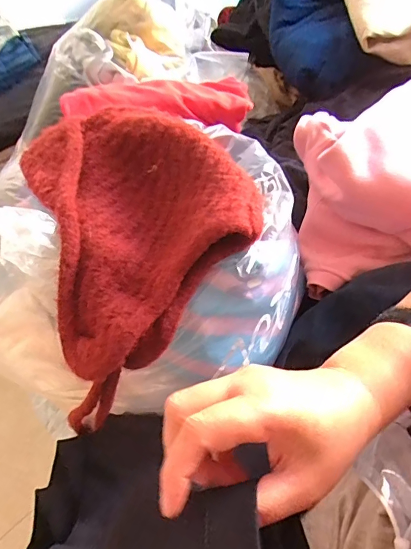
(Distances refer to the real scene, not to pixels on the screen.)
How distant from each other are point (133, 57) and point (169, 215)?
1.130 ft

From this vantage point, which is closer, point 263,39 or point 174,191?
point 174,191

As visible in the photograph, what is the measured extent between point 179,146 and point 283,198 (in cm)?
11.7

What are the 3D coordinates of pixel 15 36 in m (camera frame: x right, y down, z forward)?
(-0.362, -0.453, 0.799)

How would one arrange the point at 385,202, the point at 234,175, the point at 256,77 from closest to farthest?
the point at 234,175 < the point at 385,202 < the point at 256,77

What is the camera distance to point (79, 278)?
15.65 inches

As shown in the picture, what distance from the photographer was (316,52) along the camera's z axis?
60.8 cm

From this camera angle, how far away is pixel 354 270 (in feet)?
1.70

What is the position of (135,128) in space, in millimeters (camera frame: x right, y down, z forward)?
(-72, -149, 429)

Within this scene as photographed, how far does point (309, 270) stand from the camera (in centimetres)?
52.7

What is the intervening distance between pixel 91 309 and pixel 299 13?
0.59 metres

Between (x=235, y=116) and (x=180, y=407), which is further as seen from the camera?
(x=235, y=116)

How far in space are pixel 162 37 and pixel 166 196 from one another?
14.05 inches

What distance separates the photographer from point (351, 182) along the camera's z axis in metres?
0.45

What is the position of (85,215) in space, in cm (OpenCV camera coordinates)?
(-11.7, -5.8, 41.0)

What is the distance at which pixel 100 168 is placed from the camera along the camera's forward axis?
1.431ft

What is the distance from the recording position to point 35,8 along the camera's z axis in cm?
153.7

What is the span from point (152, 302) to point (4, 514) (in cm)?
97.3

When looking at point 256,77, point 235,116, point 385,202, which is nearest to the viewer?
point 385,202

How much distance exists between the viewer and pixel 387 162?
1.495 ft

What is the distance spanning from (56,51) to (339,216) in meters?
0.51

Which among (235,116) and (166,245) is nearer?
(166,245)

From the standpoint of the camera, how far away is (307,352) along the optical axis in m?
0.52
